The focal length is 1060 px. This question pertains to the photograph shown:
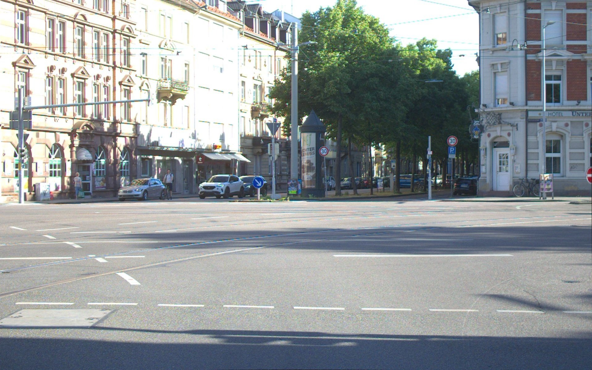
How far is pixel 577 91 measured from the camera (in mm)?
57539

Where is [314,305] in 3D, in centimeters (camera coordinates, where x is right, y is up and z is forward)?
(21, -131, 1121)

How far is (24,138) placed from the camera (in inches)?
2391

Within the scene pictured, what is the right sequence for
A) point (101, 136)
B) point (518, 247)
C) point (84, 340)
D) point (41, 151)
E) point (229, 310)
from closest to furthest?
point (84, 340), point (229, 310), point (518, 247), point (41, 151), point (101, 136)

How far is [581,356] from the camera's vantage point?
28.0 ft

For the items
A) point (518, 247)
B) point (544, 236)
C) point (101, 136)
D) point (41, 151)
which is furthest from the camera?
point (101, 136)

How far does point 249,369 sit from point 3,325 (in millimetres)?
2923

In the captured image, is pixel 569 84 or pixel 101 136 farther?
pixel 101 136

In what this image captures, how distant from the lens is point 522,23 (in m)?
57.9

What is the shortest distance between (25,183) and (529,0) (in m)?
30.3

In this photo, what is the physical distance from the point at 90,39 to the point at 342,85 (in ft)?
56.0

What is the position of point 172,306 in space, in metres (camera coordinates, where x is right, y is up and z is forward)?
(-1.25, -1.28, 10.84)

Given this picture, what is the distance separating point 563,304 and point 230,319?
3.90m

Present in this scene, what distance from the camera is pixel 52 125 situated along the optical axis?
63.4 m

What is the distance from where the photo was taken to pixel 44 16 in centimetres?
6305

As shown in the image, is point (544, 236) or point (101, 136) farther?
point (101, 136)

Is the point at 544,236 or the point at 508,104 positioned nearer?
the point at 544,236

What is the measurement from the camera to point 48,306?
1071 centimetres

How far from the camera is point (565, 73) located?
57715mm

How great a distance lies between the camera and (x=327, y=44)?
67475 millimetres

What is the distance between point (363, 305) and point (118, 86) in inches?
2505

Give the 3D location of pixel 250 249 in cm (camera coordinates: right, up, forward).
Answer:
(-74, -116, 1806)

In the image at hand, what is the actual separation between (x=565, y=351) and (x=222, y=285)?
5.09 meters
